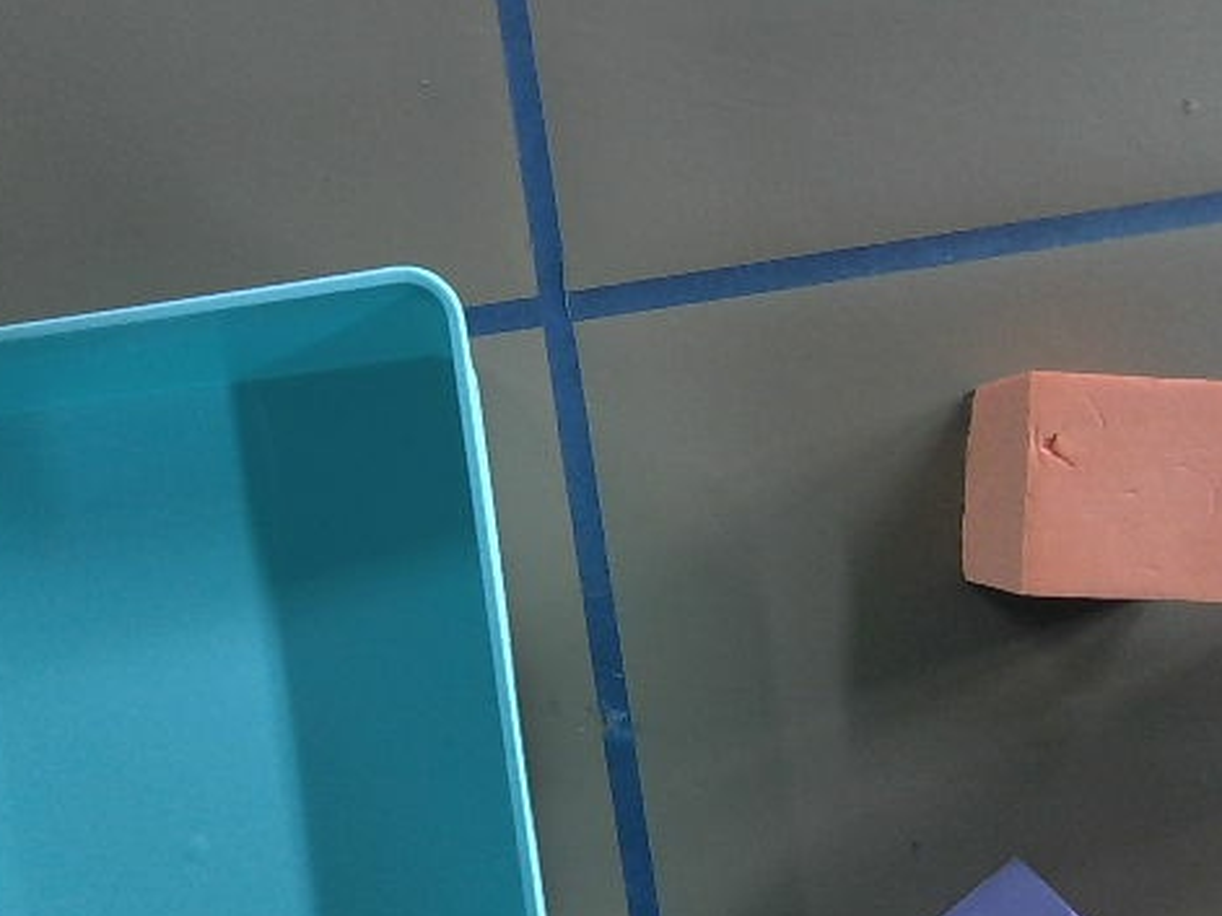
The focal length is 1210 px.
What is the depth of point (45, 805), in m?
0.40
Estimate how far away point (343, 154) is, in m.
0.39
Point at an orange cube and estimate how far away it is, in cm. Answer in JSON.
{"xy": [1114, 486], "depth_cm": 32.5}
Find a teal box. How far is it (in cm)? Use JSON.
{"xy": [105, 709], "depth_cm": 39.7}
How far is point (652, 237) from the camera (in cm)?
38.8
